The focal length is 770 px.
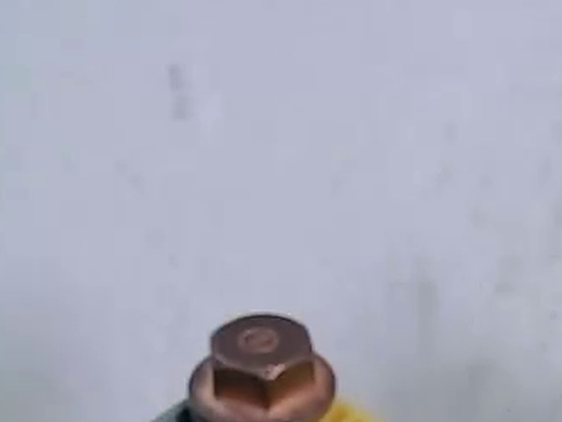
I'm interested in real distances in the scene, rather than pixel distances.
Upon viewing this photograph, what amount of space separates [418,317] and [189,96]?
0.12 metres

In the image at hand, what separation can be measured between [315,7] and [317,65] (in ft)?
0.08

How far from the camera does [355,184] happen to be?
277mm

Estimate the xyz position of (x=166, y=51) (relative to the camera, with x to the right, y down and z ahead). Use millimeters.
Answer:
(-45, -61, 309)

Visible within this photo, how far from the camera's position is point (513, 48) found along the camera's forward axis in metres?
0.28

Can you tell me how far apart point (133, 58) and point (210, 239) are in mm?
82

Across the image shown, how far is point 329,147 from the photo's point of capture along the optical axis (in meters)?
0.28

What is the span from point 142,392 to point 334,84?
13.3cm

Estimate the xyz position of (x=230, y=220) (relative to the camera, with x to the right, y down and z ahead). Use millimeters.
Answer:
(-18, 3, 281)

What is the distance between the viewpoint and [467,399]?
244 millimetres

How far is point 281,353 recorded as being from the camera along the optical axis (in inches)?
4.47

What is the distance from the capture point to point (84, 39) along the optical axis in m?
0.32

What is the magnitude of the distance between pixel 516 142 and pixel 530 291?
0.06m

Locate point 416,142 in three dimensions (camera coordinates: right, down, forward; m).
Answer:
(0.049, -0.025, 0.279)

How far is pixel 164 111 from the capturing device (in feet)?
0.99

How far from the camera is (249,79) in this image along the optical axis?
29.9 cm

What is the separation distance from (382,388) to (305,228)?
6.3 cm

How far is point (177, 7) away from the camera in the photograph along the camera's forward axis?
315 millimetres
